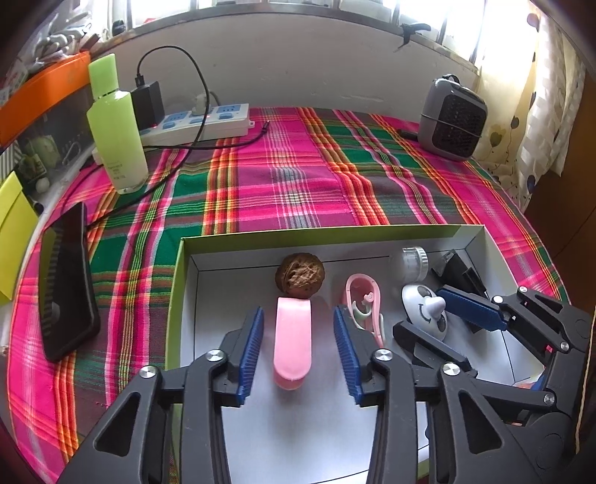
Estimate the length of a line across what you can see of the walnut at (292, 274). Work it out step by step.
Real span ≈ 2.8 cm
Edges: (275, 272), (324, 278)
Span in the image = √((324 − 275)² + (278 − 272)²) = 49 px
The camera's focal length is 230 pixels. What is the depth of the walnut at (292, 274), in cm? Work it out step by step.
Depth = focal length × real span / span in the image = 230 × 2.8 / 49 = 13.1 cm
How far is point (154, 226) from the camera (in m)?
0.168
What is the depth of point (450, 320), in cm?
13.8
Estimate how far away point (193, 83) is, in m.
0.329
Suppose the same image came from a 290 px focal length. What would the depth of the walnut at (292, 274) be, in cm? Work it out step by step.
Depth = focal length × real span / span in the image = 290 × 2.8 / 49 = 16.6 cm
